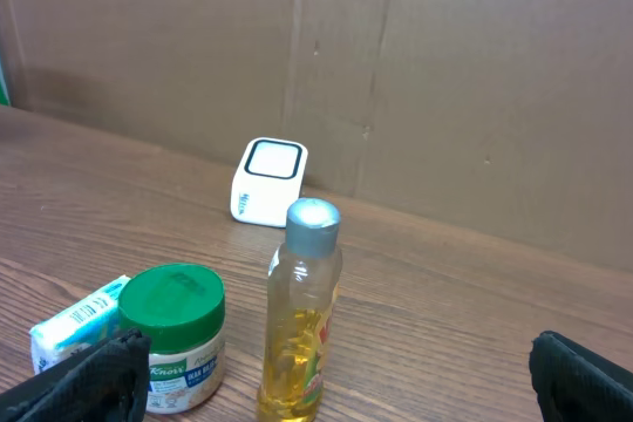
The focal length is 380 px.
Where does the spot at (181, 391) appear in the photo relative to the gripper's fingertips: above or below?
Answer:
In the photo, the spot at (181, 391) is below the gripper's fingertips.
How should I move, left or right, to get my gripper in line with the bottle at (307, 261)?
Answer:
Left, I think.
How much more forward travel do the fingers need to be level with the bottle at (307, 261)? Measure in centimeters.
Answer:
11.3 cm along the approach axis.
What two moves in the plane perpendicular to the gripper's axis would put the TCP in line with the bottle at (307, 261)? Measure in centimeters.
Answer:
It's 2.4 cm to the left and 4.6 cm down in the gripper's frame.
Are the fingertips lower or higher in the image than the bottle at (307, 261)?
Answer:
In the image, the fingertips appear lower than the bottle at (307, 261).
